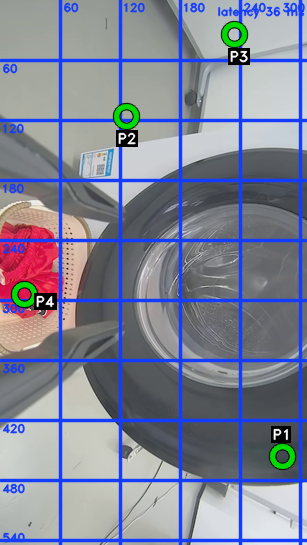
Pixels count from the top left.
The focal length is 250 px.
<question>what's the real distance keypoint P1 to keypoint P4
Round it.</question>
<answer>~18 inches.</answer>
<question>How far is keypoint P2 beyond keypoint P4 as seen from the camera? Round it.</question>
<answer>~12 inches.</answer>
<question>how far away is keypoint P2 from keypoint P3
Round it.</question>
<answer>~21 inches.</answer>
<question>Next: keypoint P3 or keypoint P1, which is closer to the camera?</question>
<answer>Keypoint P1.</answer>
